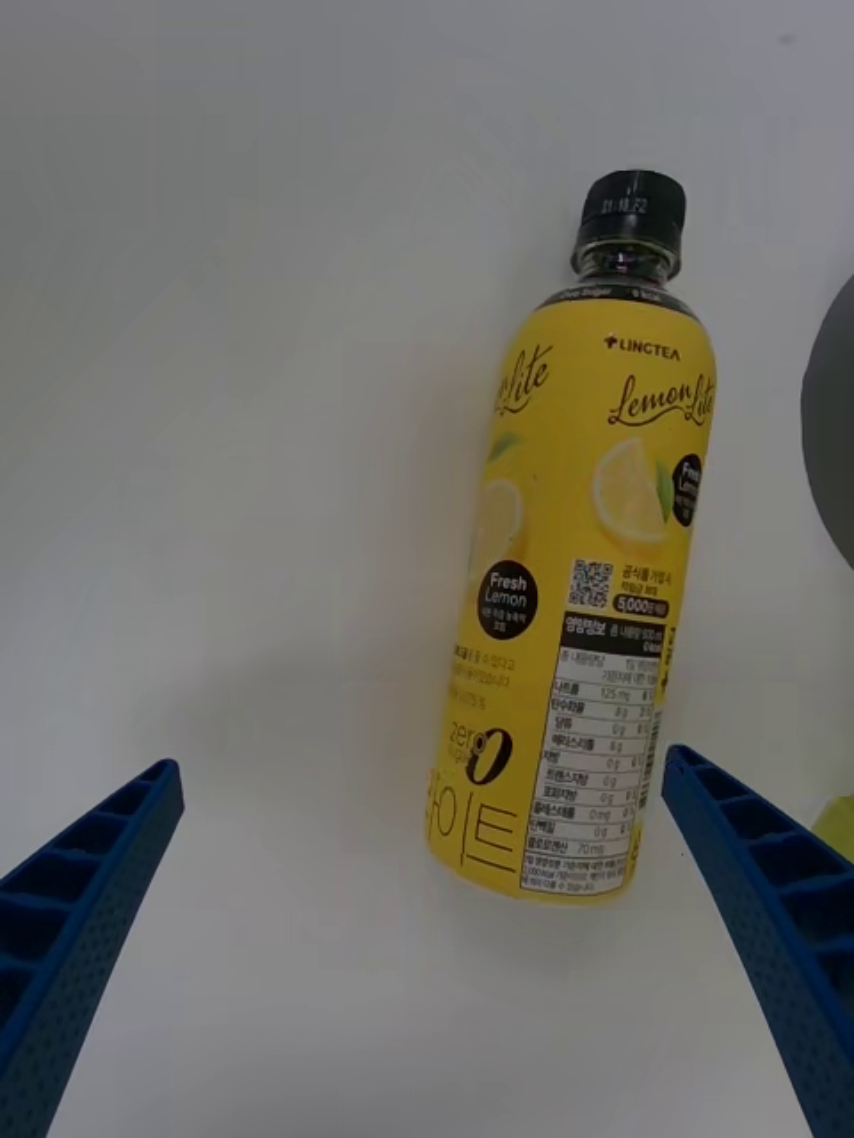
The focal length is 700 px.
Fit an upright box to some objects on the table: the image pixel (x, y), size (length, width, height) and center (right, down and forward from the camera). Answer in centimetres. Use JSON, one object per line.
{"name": "yellow plastic bottle", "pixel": [605, 400], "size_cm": [19.9, 5.3, 6.4], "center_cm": [3.9, -1.4, 21.0]}

